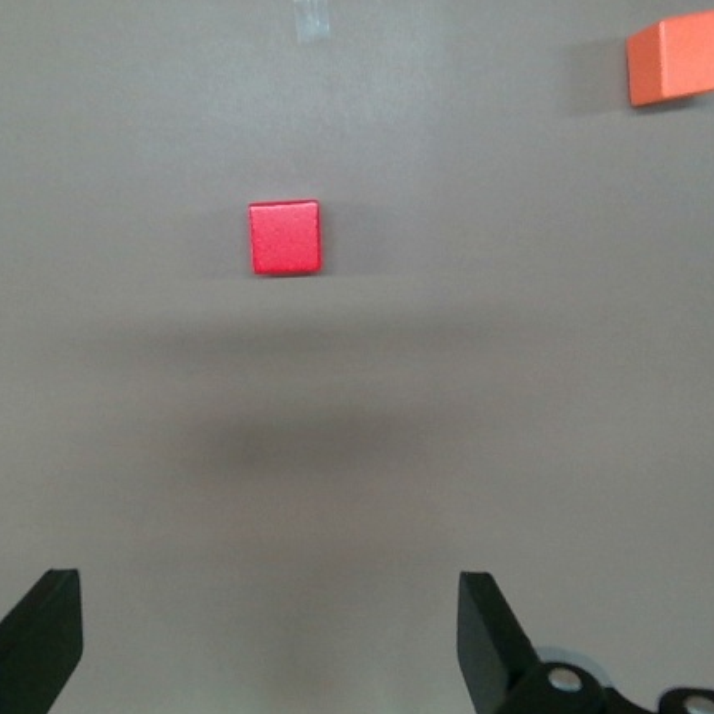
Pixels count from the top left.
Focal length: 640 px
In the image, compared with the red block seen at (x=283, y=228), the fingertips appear lower.
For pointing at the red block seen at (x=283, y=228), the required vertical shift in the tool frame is up.
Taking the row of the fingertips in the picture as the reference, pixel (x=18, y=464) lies above it.
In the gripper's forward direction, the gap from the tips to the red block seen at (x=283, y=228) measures 29.9cm.
